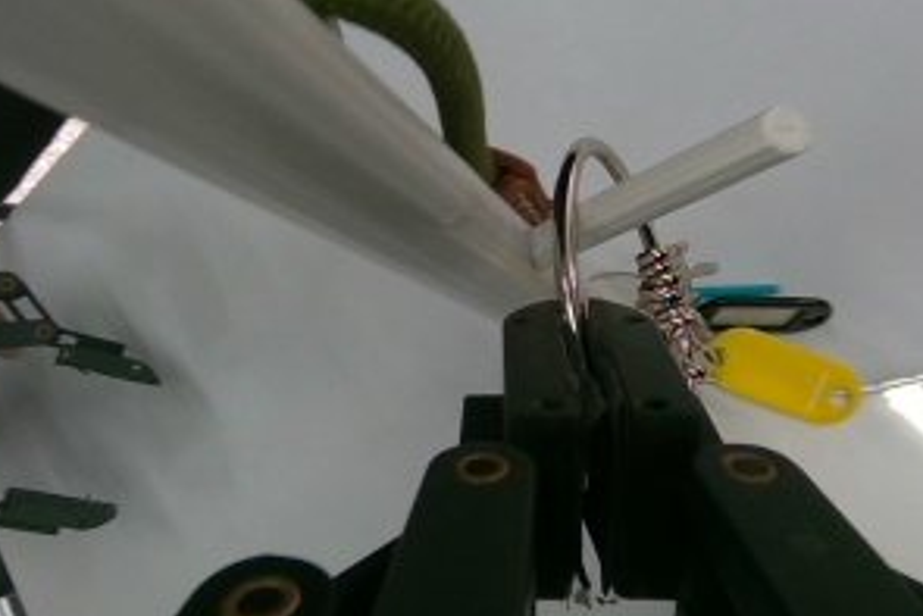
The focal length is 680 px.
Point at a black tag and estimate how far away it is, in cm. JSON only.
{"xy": [768, 317], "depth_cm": 23.2}
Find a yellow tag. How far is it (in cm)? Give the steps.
Pixel: (783, 370)
Edge pixels: (773, 408), (793, 346)
Size in pixels = √((793 - 773)² + (408 - 346)²) = 65 px
True size ≈ 2.1 cm
Distance = focal length × true size / size in pixels = 680 × 2.1 / 65 = 22.0 cm
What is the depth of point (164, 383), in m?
0.328
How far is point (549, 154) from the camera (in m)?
0.278
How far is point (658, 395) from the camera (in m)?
0.081
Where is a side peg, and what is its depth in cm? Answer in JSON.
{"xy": [683, 173], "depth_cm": 9.5}
